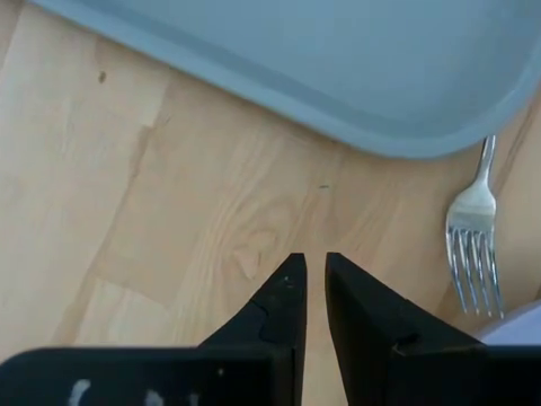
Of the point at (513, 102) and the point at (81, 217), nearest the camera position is the point at (513, 102).
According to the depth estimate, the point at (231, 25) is 19.6 cm from the camera.
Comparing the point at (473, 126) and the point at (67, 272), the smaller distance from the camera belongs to the point at (473, 126).
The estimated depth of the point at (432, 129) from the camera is 18.8 cm.
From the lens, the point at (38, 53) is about 20.1 cm away.
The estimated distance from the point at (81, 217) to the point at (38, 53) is 9.2 cm.
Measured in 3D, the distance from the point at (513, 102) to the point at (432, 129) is 3.8 cm.
